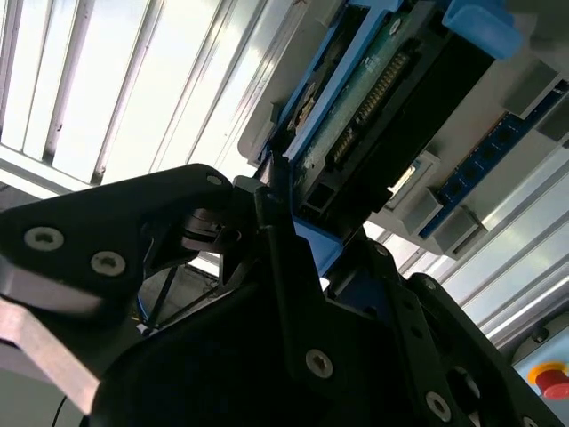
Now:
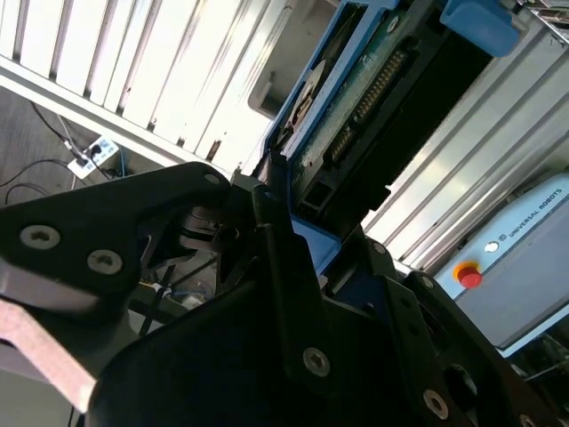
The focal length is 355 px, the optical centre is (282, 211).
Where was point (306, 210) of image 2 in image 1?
moved
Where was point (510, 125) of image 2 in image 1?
out of view
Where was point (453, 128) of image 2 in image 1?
[545, 182]
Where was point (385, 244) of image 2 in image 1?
hidden
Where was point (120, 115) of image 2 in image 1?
[50, 163]
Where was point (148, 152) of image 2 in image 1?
hidden
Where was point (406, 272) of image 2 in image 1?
hidden
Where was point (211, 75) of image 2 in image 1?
[181, 106]
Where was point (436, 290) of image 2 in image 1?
on the gripper
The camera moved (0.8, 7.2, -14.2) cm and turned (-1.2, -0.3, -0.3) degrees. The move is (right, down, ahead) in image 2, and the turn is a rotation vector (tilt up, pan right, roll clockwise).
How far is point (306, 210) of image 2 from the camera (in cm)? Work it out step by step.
Match in image 1: it moved, so can't triangulate
Depth by eye ≈ 12.7 cm
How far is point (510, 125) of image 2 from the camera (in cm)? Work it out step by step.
Match in image 1: out of view, so can't triangulate
Depth by eye ≈ 42.0 cm
